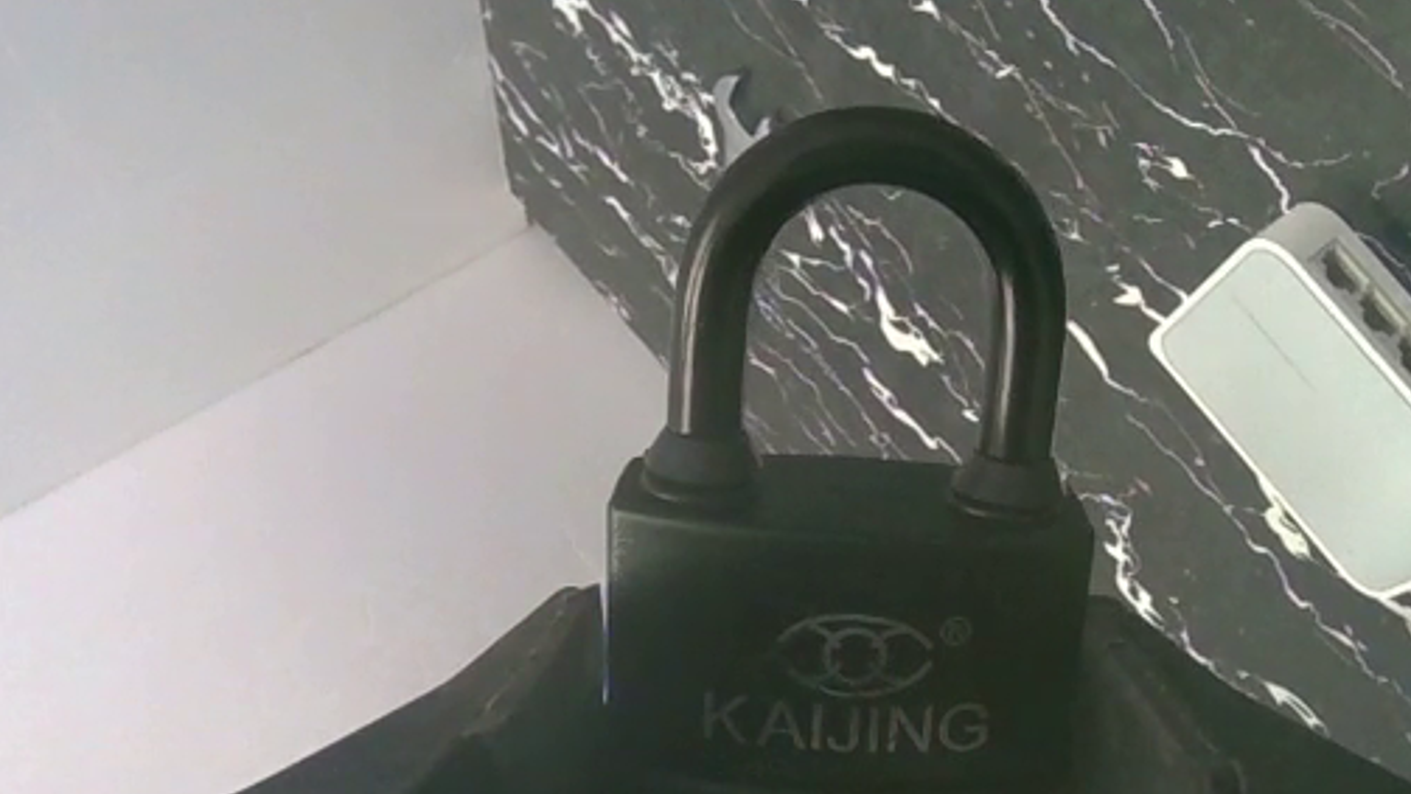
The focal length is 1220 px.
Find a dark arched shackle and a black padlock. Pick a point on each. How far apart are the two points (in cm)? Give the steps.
Dark arched shackle: at (856, 147), depth ≈ 11.5 cm
Black padlock: at (840, 590), depth ≈ 12.6 cm
Difference in the image plane ≈ 4.3 cm
Depth difference = 12.6 - 11.5 = 1.1 cm
Distance = √(difference in the image plane² + depth difference²) = √(4.3² + 1.1²) = 4.4 cm
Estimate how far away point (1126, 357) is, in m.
0.420
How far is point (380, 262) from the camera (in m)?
0.822
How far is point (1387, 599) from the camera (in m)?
0.387
